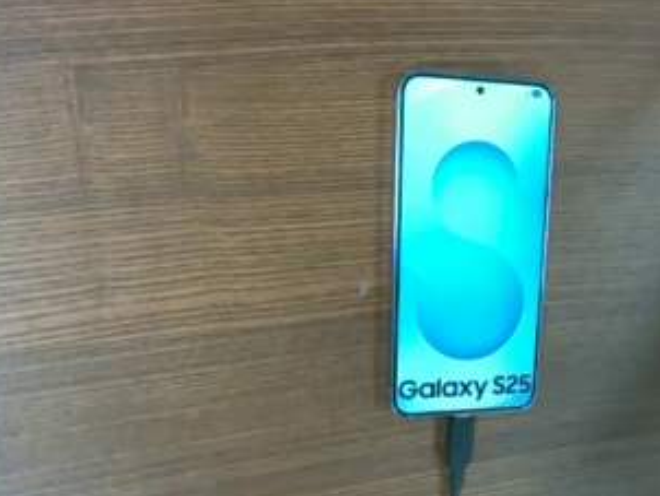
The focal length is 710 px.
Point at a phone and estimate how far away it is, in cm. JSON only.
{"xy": [473, 119], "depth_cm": 29.8}
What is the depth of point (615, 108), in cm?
32.7
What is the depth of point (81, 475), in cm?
28.5
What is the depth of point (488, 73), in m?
0.305
